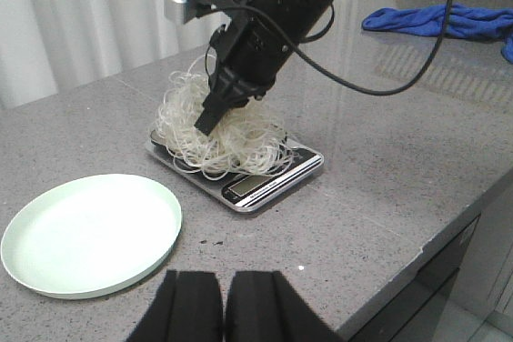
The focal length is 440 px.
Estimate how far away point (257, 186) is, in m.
0.503
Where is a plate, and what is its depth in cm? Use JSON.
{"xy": [88, 233], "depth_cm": 48.1}
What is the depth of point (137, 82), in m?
0.813
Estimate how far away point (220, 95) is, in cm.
43.4
